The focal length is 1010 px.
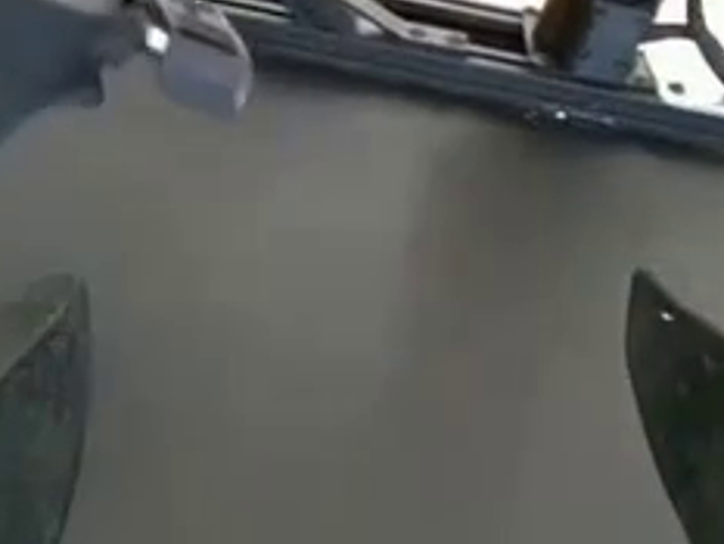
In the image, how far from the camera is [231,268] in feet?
1.308

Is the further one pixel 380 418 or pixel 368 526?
pixel 380 418

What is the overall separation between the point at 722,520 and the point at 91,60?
0.630 feet

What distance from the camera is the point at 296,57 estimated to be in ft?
1.681

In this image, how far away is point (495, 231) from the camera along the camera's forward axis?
1.483 ft

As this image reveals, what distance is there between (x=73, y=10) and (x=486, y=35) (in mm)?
361

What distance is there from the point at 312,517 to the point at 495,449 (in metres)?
0.074

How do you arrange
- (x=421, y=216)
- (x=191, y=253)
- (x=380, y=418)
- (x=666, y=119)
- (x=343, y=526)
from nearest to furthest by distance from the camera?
(x=343, y=526) → (x=380, y=418) → (x=191, y=253) → (x=421, y=216) → (x=666, y=119)

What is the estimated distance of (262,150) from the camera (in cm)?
45.6

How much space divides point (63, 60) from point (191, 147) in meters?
0.209

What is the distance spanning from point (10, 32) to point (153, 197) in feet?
0.622

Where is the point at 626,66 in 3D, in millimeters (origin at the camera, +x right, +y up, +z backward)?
(135, 106, -526)

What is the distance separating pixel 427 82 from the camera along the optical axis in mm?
519

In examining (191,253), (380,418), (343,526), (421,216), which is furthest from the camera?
(421,216)

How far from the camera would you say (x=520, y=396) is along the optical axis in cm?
38.5

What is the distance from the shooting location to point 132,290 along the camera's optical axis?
1.243ft

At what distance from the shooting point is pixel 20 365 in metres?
0.080

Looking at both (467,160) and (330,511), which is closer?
(330,511)

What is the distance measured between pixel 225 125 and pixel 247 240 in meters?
0.078

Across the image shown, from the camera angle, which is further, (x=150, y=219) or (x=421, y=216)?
(x=421, y=216)

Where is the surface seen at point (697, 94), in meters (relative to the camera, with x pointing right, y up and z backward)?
(0.173, 0.093, -0.535)

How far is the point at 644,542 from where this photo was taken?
352 mm

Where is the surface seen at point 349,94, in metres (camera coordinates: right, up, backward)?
(-0.007, 0.090, -0.506)
